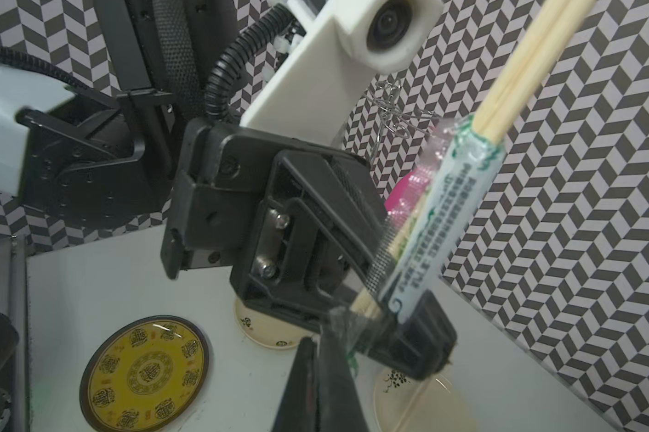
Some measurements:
### relative position of the disposable chopsticks at column 552, row 18 wrt fingertips in gripper coords
Right 0.059m, up 0.087m, forward 0.018m

